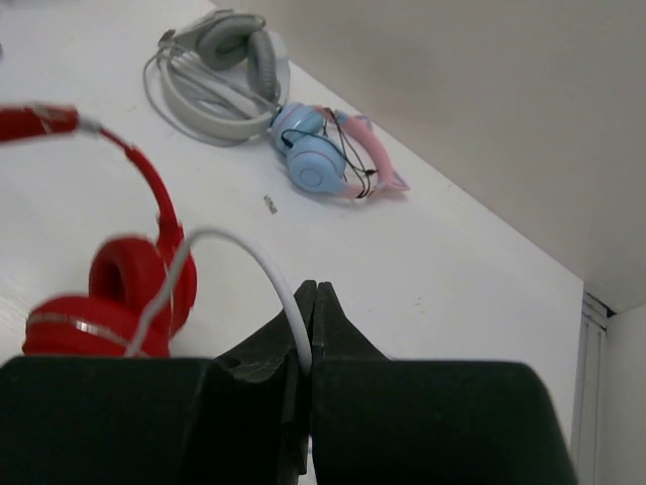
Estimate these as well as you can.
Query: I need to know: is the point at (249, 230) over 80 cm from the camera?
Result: no
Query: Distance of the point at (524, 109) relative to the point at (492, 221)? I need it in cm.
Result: approx 21.6 cm
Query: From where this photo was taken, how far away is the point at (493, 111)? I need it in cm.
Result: I'd say 63.9 cm.
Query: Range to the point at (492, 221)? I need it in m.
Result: 0.748 m or so.
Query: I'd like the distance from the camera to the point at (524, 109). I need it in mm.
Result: 614 mm or so.
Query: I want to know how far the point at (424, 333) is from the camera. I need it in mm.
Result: Roughly 560 mm from the viewpoint.
